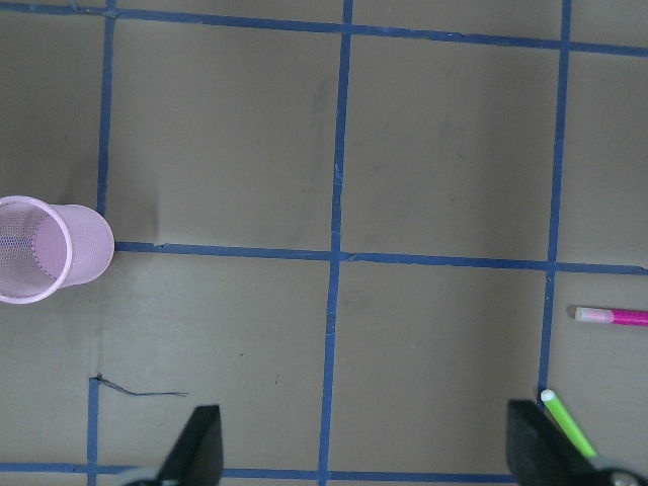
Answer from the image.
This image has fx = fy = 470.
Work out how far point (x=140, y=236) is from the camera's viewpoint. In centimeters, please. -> 49.2 centimeters
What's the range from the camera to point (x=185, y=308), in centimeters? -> 49.8 centimeters
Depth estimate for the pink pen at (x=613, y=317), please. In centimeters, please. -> 51.4 centimeters
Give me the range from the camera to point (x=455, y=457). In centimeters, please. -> 52.1 centimeters
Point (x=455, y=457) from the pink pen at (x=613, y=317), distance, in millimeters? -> 232 millimeters
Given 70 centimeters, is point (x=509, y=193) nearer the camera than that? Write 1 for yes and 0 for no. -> 1
